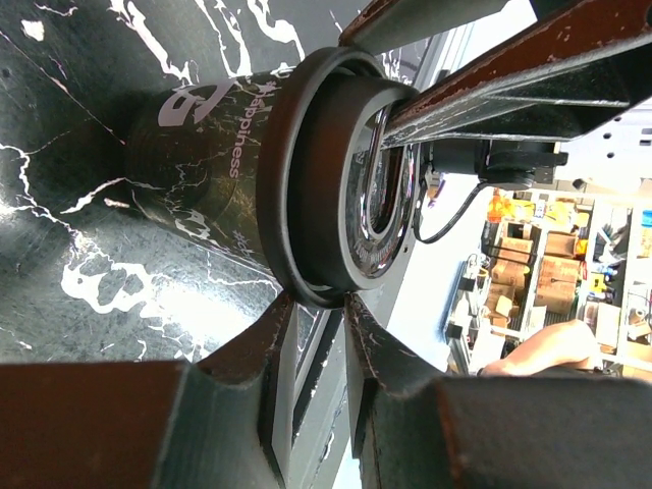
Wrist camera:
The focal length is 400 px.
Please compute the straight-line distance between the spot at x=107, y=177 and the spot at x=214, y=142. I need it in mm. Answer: Looks like 64 millimetres.
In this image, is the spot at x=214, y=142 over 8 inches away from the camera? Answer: no
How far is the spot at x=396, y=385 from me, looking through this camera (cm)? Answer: That's 6.4 centimetres.
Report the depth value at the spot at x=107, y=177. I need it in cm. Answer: It's roughly 16.1 centimetres from the lens.
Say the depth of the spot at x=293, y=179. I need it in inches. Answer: About 4.4 inches.
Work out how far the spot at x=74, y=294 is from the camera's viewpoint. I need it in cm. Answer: Roughly 15.8 centimetres.
